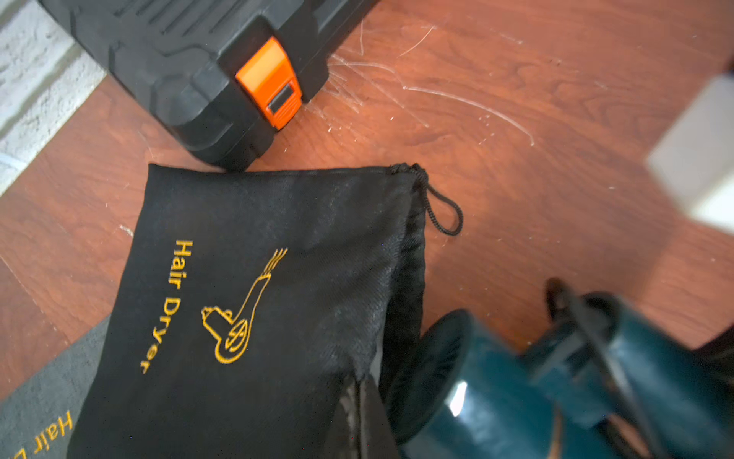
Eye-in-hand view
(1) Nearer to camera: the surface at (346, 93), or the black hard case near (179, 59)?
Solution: the black hard case near (179, 59)
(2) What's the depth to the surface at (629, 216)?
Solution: 17.8 cm
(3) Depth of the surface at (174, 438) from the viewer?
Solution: 16.0 cm
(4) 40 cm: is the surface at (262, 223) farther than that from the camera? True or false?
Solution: false
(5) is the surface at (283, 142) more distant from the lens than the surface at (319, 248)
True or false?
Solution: true
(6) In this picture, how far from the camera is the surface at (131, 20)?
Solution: 19.1 cm
